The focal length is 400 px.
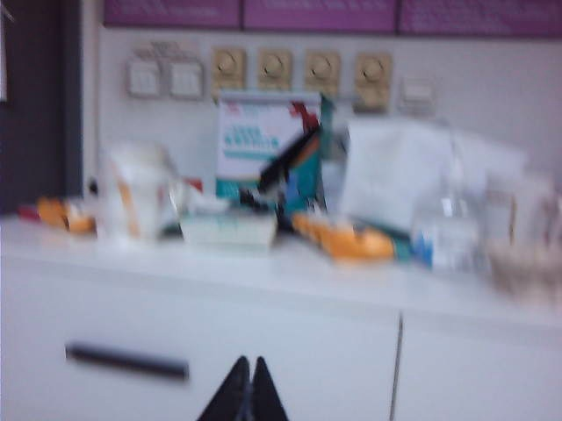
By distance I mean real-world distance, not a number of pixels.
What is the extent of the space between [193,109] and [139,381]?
34.07 inches

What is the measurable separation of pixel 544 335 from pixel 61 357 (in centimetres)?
53.7

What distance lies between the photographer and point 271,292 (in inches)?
17.14

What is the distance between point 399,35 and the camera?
3.476 ft

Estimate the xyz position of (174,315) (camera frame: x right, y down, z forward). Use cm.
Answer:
(-12.7, 12.1, 45.4)

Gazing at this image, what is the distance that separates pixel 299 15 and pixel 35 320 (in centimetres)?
94.5

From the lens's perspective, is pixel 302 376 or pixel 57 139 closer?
pixel 302 376

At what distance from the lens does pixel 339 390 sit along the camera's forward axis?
1.438 ft

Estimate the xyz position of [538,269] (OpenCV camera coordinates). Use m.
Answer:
(0.261, 0.062, 0.414)

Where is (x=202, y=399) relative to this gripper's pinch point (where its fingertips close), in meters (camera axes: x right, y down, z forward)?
(-0.088, 0.183, 0.368)

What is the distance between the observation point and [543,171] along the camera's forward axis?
41.81 inches

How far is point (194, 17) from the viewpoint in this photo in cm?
111.0

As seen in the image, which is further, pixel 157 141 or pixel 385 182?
pixel 157 141

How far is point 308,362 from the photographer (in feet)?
1.440

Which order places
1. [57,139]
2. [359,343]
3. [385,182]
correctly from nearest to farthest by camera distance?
[359,343], [385,182], [57,139]

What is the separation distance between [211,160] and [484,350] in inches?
36.79

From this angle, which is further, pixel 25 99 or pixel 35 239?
pixel 25 99

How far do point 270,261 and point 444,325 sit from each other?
21.2 centimetres

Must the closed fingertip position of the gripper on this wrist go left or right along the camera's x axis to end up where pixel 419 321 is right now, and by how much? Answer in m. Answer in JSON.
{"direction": "right", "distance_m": 0.147}

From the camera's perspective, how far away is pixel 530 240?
20.26 inches

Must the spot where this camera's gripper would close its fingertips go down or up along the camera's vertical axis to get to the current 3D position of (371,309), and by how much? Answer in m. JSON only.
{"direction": "down", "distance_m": 0.069}

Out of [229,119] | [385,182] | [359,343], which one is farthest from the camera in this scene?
[229,119]

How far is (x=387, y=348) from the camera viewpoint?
42.4cm

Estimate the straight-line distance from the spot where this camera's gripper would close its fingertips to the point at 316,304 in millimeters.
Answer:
344

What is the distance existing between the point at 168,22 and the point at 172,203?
80.5 cm

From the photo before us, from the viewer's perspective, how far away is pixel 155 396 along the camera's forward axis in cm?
47.2

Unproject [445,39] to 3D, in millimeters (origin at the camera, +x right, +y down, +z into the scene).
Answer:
(418, -444, 1052)
